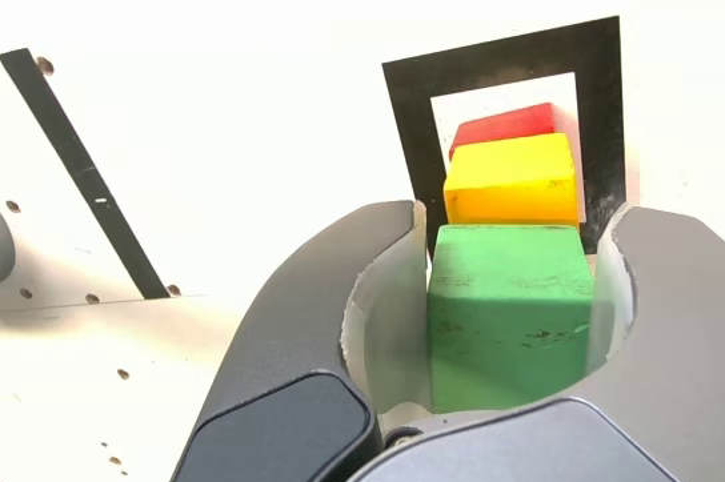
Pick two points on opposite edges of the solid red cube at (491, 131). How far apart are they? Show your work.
True size ≈ 4.2 cm
Opposite edges: (453, 141), (554, 116)
Apparent size = sqrt((554 - 453)^2 + (141 - 116)^2) = 104 px
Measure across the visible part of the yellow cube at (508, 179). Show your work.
True size ≈ 4.0 cm
Opposite edges: (445, 179), (575, 179)
Apparent size = 575 - 445 = 130 px
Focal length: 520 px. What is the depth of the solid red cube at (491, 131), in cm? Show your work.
Depth = focal length * true size / apparent size = 520 * 4.2 / 104 = 21.0 cm
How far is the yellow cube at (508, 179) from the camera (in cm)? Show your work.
Depth = focal length * true size / apparent size = 520 * 4.0 / 130 = 16.0 cm
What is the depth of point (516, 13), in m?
0.206
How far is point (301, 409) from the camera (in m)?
0.069
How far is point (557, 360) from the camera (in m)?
0.120
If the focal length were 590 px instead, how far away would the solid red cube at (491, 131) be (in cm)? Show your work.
Depth = focal length * true size / apparent size = 590 * 4.2 / 104 = 23.8 cm
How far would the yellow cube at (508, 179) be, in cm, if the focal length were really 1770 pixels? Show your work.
Depth = focal length * true size / apparent size = 1770 * 4.0 / 130 = 54.5 cm
